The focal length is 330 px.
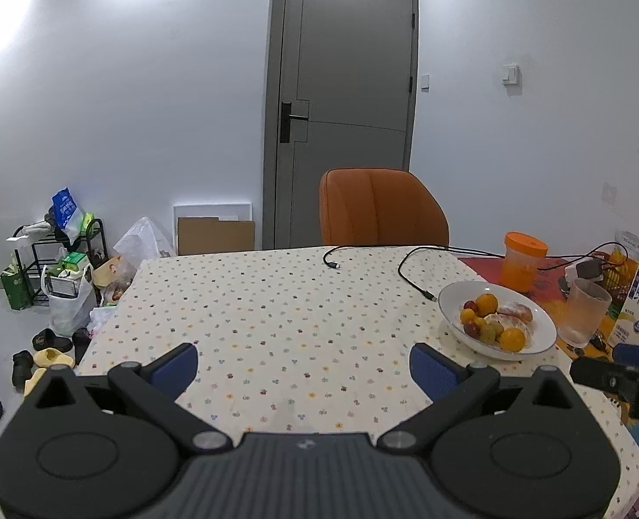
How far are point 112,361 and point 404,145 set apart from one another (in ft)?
6.41

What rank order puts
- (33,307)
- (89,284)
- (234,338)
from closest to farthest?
(234,338), (89,284), (33,307)

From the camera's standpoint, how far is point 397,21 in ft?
5.17

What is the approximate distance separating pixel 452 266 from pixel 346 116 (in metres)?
1.38

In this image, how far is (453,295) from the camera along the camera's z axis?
1.679ft

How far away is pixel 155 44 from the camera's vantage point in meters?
1.35

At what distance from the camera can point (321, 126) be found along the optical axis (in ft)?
5.77

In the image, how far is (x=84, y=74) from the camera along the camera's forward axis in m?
1.29

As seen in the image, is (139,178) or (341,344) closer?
(341,344)

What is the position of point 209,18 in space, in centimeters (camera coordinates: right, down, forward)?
(-59.2, -135.9, 136.5)

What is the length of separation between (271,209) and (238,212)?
0.20 meters

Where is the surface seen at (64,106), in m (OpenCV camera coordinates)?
(-1.500, -0.936, 1.325)

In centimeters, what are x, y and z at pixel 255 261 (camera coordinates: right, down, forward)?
(-12.9, 0.5, 65.0)

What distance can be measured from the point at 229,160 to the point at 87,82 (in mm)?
1048

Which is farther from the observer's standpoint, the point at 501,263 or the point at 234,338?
the point at 501,263

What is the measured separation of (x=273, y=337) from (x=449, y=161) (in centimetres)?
147.2

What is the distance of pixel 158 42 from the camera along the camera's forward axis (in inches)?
53.15

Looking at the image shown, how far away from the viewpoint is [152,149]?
158.8 cm

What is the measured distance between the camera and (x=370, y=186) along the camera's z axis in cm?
93.3

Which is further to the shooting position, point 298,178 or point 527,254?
point 298,178

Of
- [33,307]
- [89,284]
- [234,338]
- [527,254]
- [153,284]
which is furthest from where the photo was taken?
[33,307]

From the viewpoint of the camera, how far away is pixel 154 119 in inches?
60.17

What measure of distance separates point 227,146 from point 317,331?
1532 millimetres
